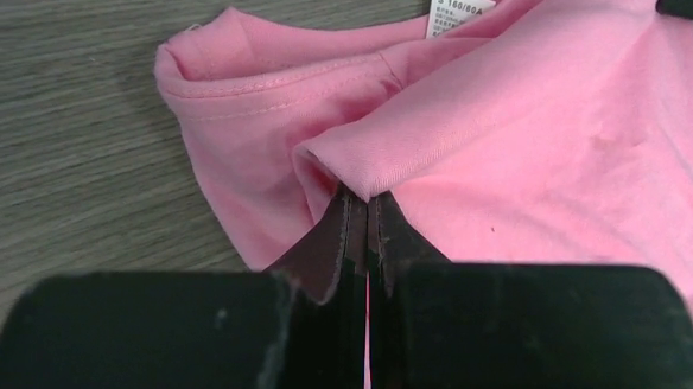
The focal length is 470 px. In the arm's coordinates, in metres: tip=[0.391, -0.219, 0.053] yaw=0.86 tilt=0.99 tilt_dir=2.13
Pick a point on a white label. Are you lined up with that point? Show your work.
White label: at (458, 11)
Spot straight below the gripper: (326, 187)
Gap right in the image ~ 0.056 m
Gap up in the image ~ 0.075 m
Image right, in the arm's axes = (cos(yaw), sin(yaw)) = (cos(0.86), sin(0.86)) = (0.652, 0.758)
Image up, in the arm's axes = (-sin(yaw), cos(yaw)) = (-0.758, 0.652)
Move = gap right * image right + gap up * image up = 0.056 * (0.652, 0.758) + 0.075 * (-0.758, 0.652) = (-0.020, 0.091) m
Goal = tip + move = (0.391, -0.219) + (-0.020, 0.091) = (0.371, -0.128) m
Distance to move = sqrt((-0.020)**2 + 0.091**2) = 0.093 m
Lined up (within 0.02 m)? 0.093 >= 0.02, so no
